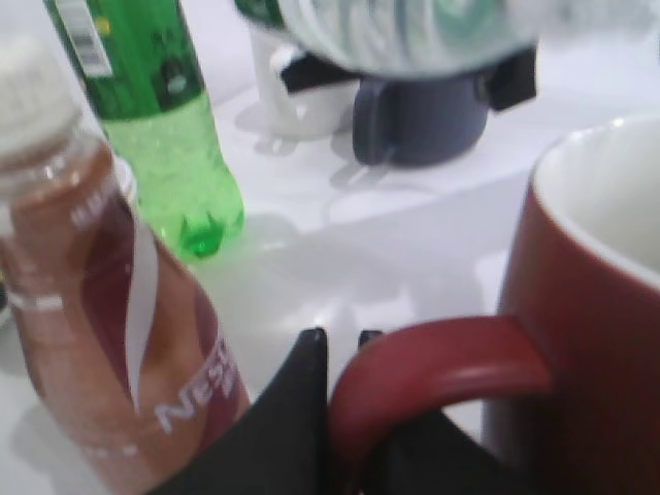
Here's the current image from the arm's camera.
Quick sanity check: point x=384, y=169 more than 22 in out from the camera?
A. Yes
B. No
B
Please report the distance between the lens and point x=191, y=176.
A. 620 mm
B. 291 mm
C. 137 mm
B
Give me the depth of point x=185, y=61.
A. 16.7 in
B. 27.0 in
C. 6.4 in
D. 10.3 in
D
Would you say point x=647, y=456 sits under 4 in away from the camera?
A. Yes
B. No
A
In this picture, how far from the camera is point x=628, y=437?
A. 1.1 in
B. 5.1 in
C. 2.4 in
C
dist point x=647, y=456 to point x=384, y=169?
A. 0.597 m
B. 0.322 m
B
